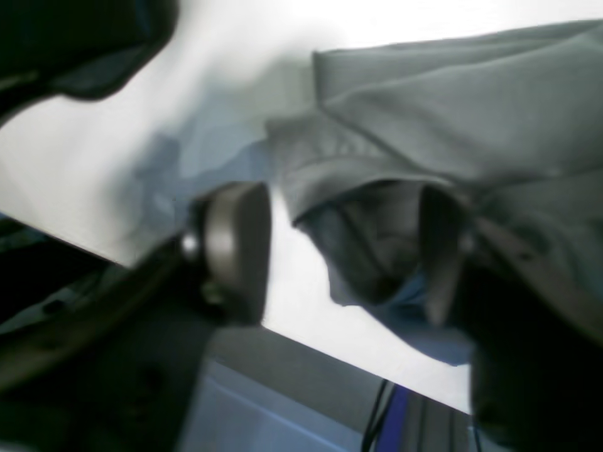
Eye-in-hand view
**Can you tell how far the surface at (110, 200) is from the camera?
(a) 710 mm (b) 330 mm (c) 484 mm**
b

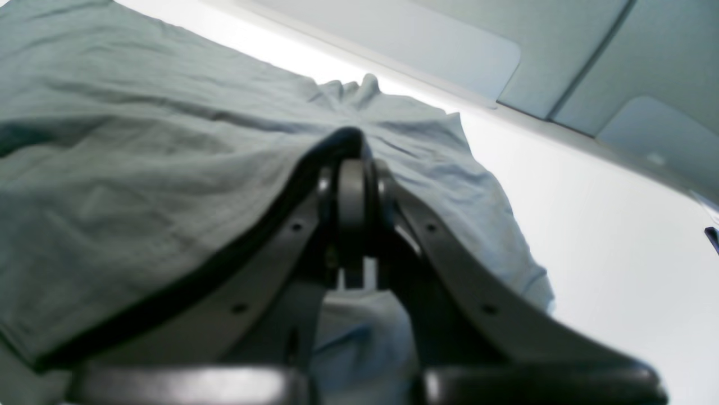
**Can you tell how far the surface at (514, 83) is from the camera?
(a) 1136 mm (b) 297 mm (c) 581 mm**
c

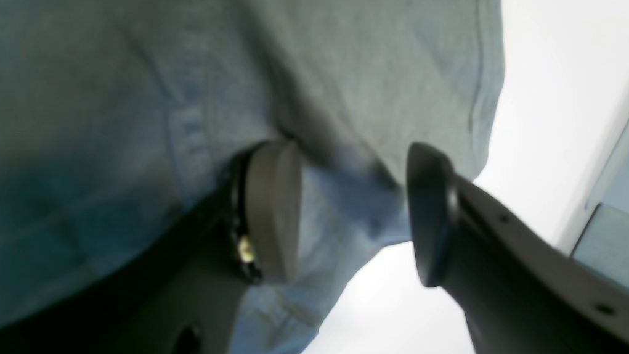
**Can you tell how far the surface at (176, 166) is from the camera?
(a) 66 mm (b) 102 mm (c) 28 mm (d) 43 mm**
b

